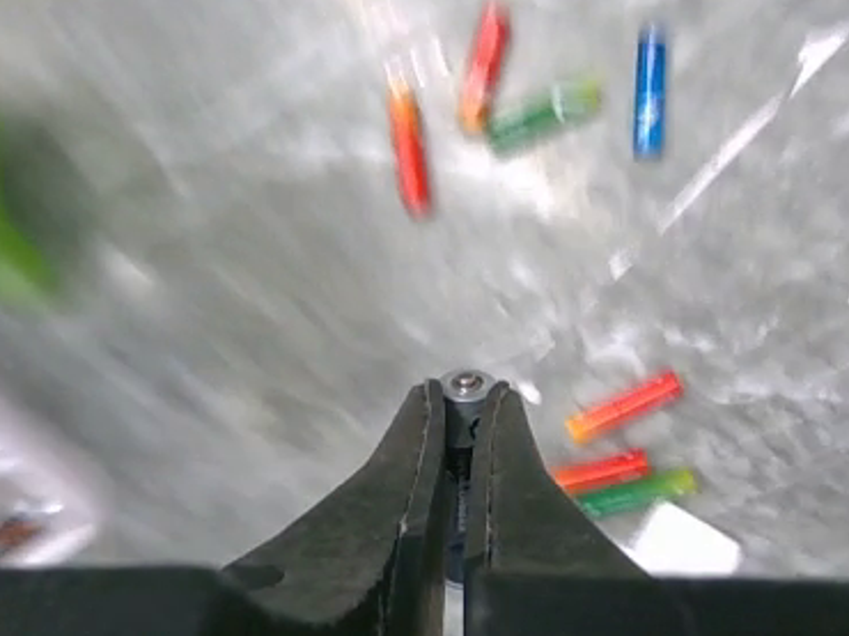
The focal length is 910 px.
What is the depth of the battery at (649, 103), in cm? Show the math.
Real size ≈ 4.8 cm
Edge pixels: (647, 159), (653, 26)
Size in the image = sqrt((653 - 647)^2 + (159 - 26)^2) = 133 px
Distance = focal length * real size / size in the image = 910 * 4.8 / 133 = 32.8 cm
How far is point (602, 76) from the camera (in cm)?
33.5
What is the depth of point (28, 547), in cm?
20.1
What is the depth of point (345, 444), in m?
0.34
